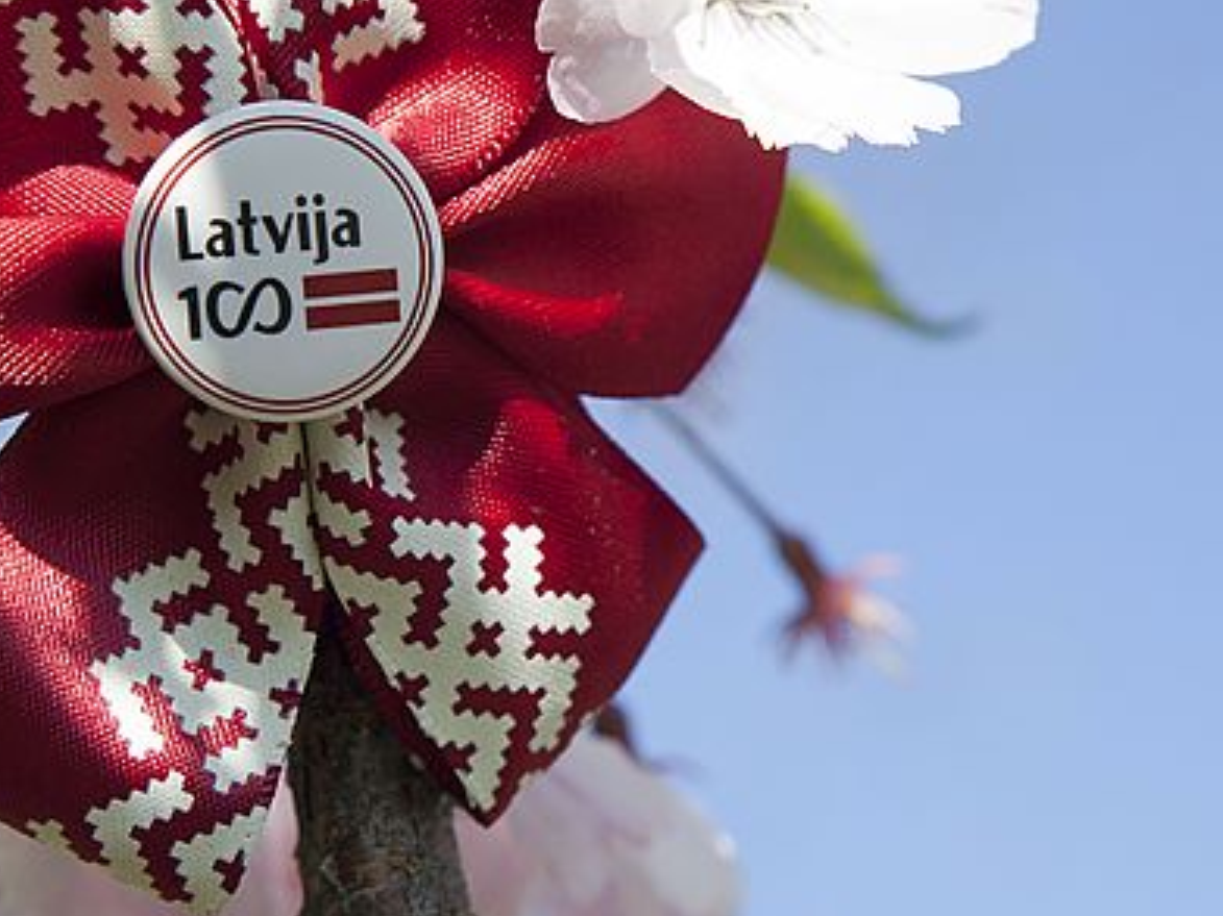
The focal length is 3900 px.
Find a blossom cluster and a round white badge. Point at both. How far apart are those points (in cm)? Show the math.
Blossom cluster: at (20, 898), depth ≈ 34.1 cm
Round white badge: at (283, 261), depth ≈ 30.0 cm
Difference across the image ≈ 6.2 cm
Depth difference = 34.1 − 30.0 = 4.1 cm
Distance = √(difference across the image² + depth difference²) = √(6.2² + 4.1²) = 7.4 cm
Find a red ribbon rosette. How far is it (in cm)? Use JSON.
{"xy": [86, 142], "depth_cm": 30.7}
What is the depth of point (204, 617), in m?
0.30
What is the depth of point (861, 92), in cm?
30.3
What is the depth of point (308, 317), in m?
0.30
